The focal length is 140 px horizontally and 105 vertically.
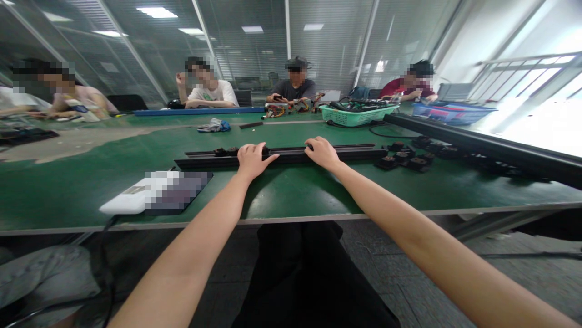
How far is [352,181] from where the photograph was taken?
28.9 centimetres

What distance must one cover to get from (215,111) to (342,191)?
1.368 metres

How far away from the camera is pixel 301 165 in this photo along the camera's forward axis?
1.368ft

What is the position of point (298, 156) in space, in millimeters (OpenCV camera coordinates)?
(16, -50, 435)

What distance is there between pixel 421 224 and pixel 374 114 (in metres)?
0.872

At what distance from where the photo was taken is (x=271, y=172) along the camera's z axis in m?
0.397

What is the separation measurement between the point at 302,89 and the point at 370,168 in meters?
1.700

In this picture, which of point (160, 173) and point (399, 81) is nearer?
point (160, 173)

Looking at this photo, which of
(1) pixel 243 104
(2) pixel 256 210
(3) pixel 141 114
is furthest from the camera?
(1) pixel 243 104

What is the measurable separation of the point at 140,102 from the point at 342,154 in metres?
2.558

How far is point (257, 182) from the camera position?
1.193 feet

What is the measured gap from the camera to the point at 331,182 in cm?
35.0

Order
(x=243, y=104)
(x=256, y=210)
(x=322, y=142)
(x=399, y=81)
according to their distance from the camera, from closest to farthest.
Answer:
1. (x=256, y=210)
2. (x=322, y=142)
3. (x=399, y=81)
4. (x=243, y=104)

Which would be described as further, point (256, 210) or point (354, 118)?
point (354, 118)

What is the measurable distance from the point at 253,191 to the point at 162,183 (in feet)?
0.729

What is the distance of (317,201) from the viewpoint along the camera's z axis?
0.299 metres

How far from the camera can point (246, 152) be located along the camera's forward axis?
379mm

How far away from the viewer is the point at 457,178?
35.6 centimetres

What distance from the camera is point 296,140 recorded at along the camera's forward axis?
655 mm

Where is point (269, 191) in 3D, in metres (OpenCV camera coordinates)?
(-0.055, 0.069, 0.331)

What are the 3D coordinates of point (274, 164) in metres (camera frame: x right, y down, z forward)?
(-0.054, -0.016, 0.418)

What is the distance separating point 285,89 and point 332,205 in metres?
1.906

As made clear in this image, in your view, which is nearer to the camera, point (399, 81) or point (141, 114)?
point (141, 114)
